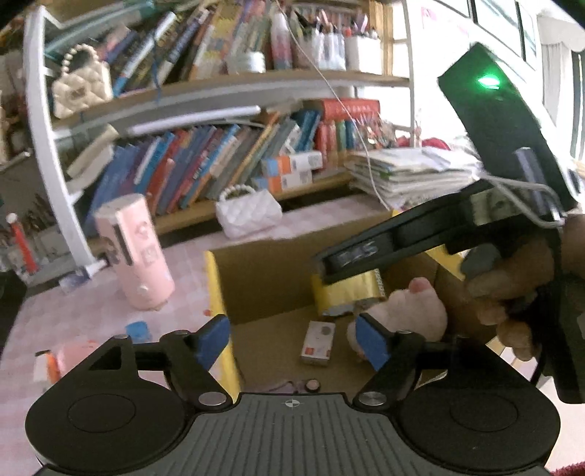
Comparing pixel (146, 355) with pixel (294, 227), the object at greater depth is pixel (294, 227).
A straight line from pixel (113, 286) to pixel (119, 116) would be 38 centimetres long.
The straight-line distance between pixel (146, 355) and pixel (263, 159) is 63 centimetres.
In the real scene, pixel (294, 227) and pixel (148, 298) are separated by 33 centimetres, point to point.
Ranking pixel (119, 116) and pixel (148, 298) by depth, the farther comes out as pixel (119, 116).
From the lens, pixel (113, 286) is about 44 centimetres away.
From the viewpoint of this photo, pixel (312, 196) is 71 centimetres away.
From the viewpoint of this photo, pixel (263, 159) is 65 centimetres away.
